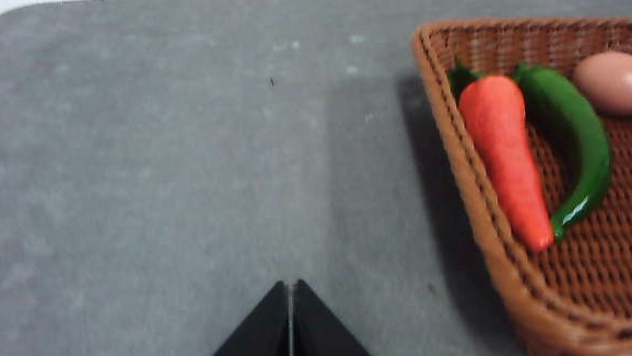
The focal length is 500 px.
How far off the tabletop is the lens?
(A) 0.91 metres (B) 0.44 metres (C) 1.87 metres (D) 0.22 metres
D
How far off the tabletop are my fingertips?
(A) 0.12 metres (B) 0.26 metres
A
